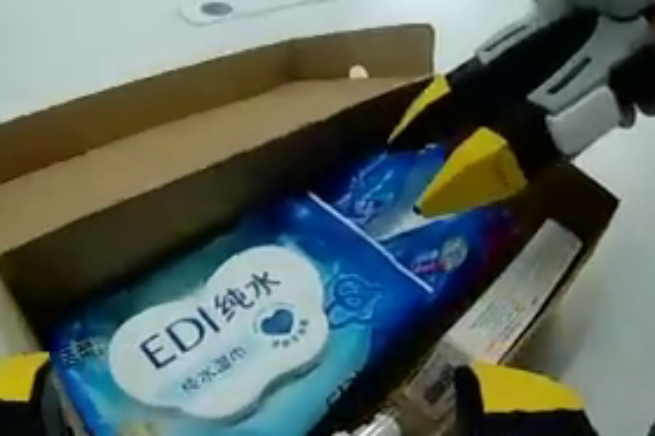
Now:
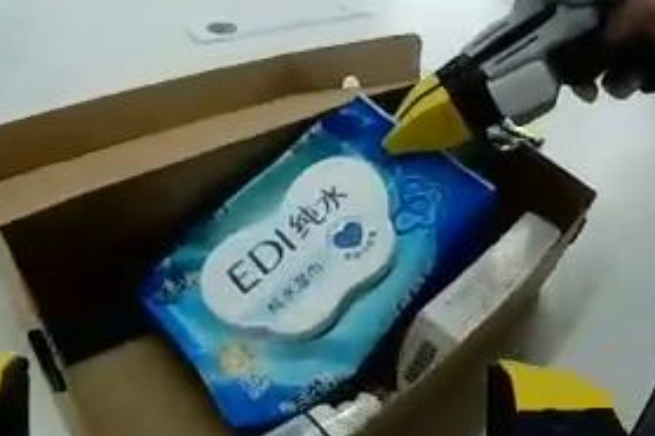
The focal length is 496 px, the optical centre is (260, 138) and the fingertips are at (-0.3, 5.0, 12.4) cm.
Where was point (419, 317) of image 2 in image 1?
[443, 340]
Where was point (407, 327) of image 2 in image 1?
[429, 348]
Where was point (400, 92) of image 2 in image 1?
[414, 88]
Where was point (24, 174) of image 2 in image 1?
[15, 181]
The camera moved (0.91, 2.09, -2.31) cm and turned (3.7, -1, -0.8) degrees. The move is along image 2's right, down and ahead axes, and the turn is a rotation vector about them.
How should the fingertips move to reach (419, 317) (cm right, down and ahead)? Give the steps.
Same point in image 1: (443, 340)
Lens distortion: too large to triangulate
Depth by eye ≈ 20.8 cm
Right of the camera ≈ 7.2 cm
Down from the camera ≈ 8.2 cm
From the fingertips = (right, down, depth) − fingertips = (7.2, 8.2, 20.8) − (-0.3, 5.0, 12.4) = (7.5, 3.2, 8.4) cm
Would closing now pinch that exact spot? no
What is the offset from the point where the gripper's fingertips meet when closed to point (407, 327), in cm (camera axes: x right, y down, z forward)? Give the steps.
Same point in image 1: (429, 348)
Lens distortion: too large to triangulate
Depth by eye ≈ 21.9 cm
Right of the camera ≈ 7.0 cm
Down from the camera ≈ 9.1 cm
From the fingertips = (right, down, depth) − fingertips = (7.0, 9.1, 21.9) − (-0.3, 5.0, 12.4) = (7.3, 4.1, 9.5) cm
Would closing now pinch that exact spot? no
